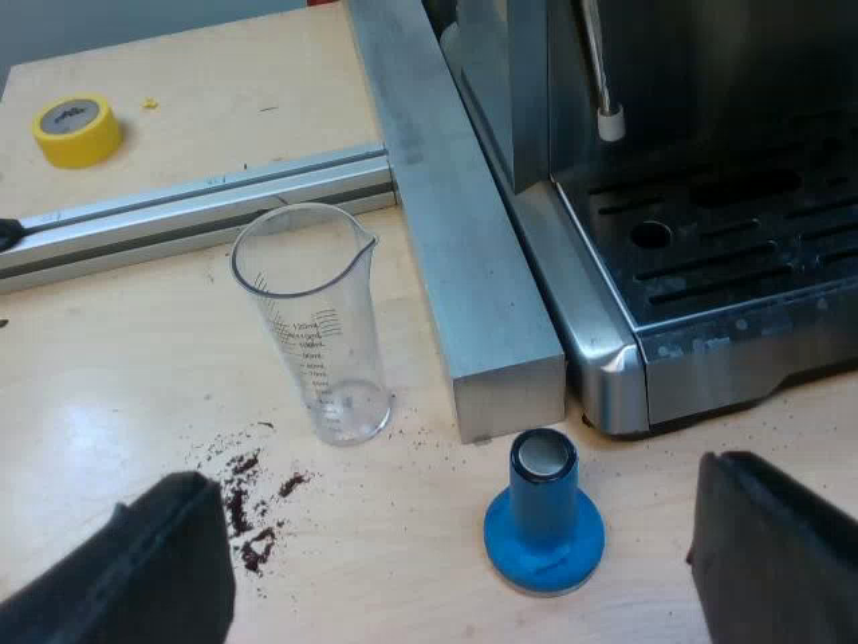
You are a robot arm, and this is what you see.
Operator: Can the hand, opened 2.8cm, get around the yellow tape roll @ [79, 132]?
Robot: No.
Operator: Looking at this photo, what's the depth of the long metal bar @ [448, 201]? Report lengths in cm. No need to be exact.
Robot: ~43cm.
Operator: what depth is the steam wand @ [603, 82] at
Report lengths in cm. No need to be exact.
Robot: ~38cm.
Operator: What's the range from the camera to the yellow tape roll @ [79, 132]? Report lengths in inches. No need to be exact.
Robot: ~22in.
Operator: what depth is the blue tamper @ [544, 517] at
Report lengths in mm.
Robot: ~313mm.
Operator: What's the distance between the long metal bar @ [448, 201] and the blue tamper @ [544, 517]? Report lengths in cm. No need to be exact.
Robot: ~19cm.
